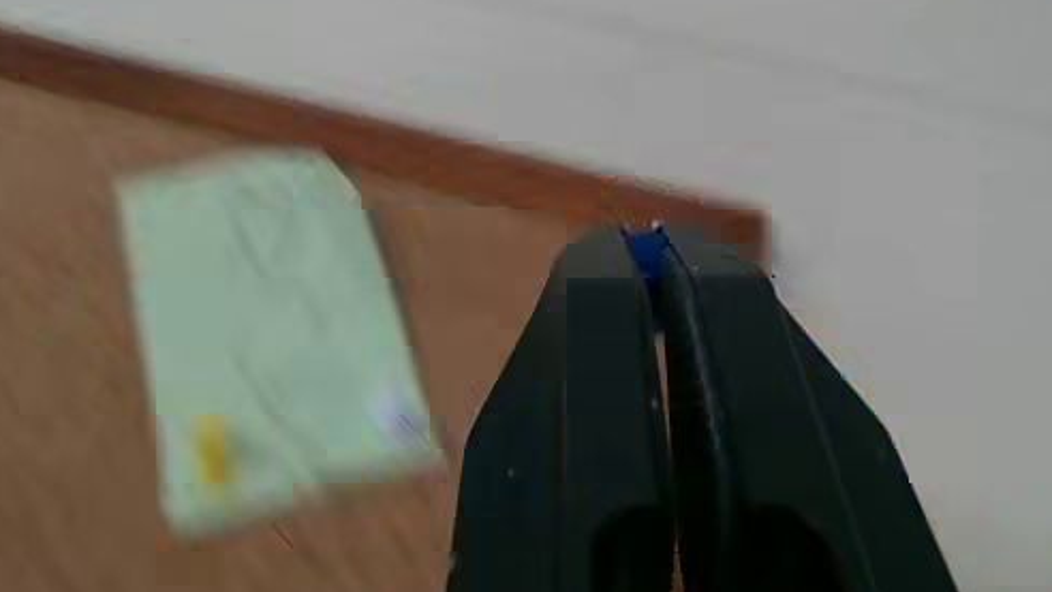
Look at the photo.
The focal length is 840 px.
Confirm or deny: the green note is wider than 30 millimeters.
Yes.
